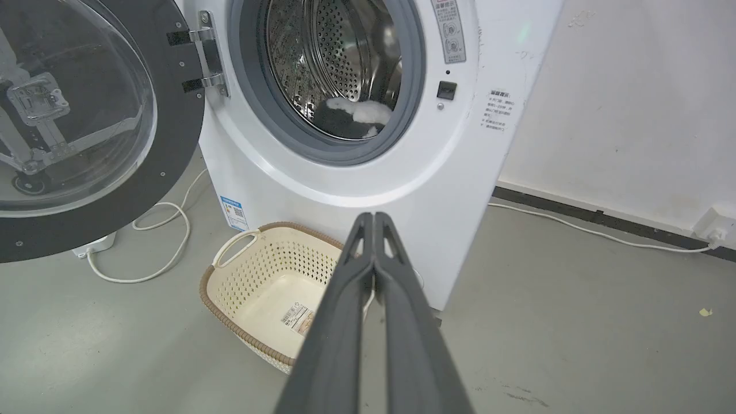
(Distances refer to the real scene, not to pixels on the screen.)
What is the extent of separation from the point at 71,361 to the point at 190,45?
651 millimetres

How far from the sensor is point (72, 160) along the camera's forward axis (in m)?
0.355

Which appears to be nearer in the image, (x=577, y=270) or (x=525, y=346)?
(x=525, y=346)

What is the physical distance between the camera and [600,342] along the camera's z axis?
0.595 meters

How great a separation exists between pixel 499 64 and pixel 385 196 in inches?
10.42

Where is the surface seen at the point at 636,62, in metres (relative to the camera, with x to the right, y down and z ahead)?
(0.650, -0.342, 0.641)

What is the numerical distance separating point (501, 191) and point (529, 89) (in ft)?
2.308

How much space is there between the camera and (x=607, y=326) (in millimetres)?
624

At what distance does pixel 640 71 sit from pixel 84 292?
1.443 metres

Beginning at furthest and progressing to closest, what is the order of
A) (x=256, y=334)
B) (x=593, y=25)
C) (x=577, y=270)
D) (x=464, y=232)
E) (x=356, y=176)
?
(x=577, y=270) > (x=593, y=25) > (x=256, y=334) > (x=356, y=176) > (x=464, y=232)

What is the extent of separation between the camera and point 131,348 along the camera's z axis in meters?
0.553

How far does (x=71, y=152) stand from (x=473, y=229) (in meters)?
0.577

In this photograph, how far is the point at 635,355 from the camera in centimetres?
57.2

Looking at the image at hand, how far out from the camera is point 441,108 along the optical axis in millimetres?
384

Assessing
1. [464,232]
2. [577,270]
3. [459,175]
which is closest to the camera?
[459,175]

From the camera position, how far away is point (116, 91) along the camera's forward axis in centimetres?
37.8

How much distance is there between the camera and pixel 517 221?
895mm

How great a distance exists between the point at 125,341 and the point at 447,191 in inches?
27.81

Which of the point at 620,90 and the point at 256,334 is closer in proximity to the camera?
the point at 256,334

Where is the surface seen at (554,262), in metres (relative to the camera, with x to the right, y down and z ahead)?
(0.524, 0.161, 0.771)

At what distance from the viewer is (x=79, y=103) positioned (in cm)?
34.5

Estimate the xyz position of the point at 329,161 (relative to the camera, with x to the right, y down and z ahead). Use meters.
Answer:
(-0.066, -0.080, 0.521)
